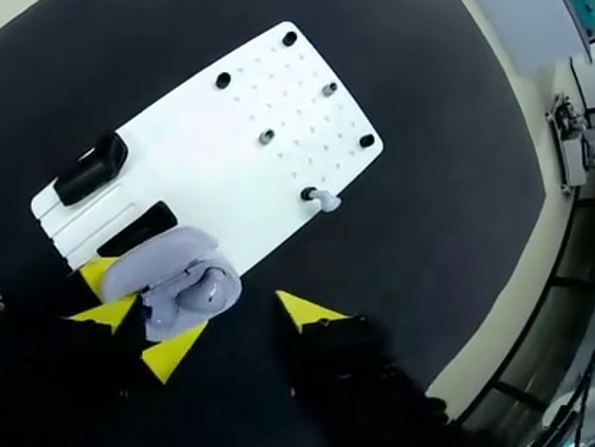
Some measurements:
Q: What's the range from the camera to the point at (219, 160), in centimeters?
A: Estimated at 23.6cm.
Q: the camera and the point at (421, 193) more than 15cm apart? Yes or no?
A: yes
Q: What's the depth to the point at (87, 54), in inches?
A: About 7.5in.
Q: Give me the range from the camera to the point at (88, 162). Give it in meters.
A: 0.175m, roughly.
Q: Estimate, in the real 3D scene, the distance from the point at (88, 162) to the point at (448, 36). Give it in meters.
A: Roughly 0.482m.
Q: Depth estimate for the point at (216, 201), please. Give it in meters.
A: Depth: 0.237m.
